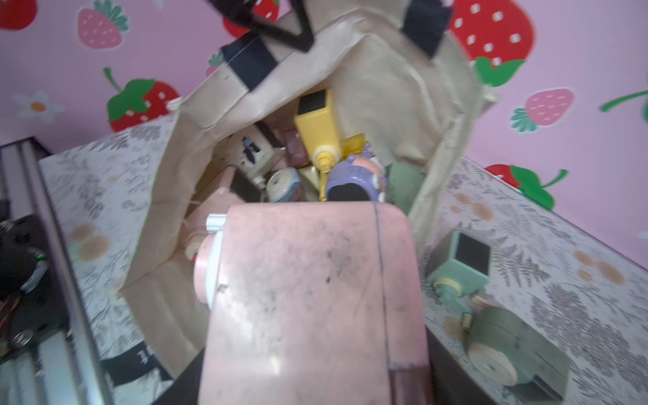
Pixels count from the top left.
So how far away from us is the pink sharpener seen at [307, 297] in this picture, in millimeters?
about 66 millimeters
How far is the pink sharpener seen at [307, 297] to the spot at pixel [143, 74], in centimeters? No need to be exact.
about 68 centimeters
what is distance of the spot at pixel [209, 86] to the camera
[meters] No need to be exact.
about 0.19 meters
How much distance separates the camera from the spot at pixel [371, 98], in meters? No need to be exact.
about 0.30 meters
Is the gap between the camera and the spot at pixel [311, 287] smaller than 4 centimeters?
no
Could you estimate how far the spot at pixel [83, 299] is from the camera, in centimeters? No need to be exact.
about 30 centimeters
